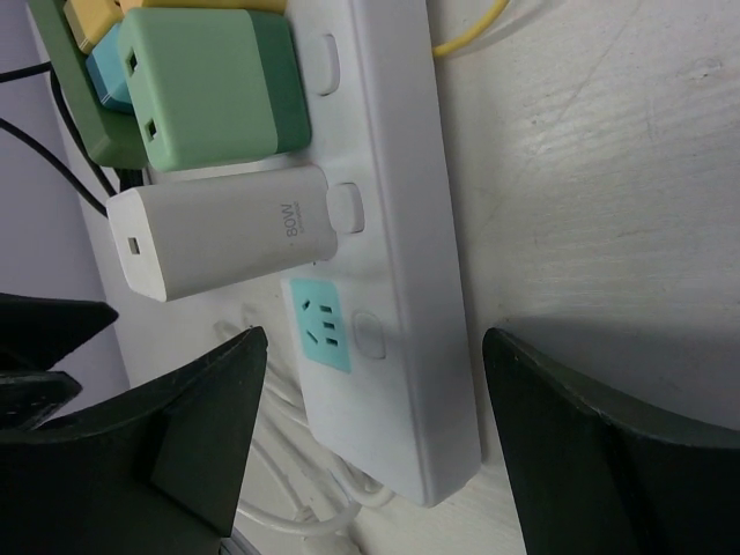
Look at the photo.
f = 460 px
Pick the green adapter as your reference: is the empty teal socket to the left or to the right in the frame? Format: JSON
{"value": "right"}
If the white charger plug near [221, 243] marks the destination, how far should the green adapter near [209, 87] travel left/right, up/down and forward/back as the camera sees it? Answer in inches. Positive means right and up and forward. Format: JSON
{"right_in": 0.1, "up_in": -1.7, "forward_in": 0.0}
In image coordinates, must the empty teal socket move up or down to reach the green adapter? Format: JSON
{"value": "up"}
